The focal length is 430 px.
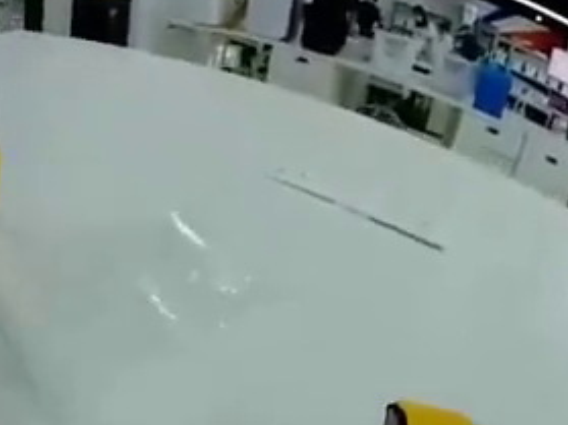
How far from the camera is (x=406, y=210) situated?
2.139 feet

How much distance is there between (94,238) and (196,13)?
8.649 ft

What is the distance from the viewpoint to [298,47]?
2.367m

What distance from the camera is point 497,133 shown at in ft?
7.141

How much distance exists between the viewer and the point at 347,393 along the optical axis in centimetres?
31.5

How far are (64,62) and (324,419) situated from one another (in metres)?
1.114

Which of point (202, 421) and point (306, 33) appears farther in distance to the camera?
point (306, 33)

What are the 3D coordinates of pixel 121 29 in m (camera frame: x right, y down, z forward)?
(-1.007, -1.217, 2.499)

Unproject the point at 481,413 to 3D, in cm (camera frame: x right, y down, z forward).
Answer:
(18.8, 17.1, 32.6)

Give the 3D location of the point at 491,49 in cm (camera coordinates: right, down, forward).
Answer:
(295.1, -205.4, 506.2)

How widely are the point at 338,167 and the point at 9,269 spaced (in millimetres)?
546

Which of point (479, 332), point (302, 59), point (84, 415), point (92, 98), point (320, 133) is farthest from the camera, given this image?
point (302, 59)

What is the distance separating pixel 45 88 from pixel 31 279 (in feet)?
2.062

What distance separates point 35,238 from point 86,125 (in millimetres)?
338

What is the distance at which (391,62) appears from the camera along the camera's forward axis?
2.306 m

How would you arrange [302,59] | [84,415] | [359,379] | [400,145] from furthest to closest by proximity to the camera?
1. [302,59]
2. [400,145]
3. [359,379]
4. [84,415]

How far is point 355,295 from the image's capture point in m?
0.431

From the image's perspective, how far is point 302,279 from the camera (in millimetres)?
428

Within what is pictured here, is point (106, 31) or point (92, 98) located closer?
point (92, 98)

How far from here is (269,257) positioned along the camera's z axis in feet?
1.469

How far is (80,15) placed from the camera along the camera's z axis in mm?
2434

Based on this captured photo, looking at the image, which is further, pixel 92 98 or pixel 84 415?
pixel 92 98

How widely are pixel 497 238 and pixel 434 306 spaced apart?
0.295 meters
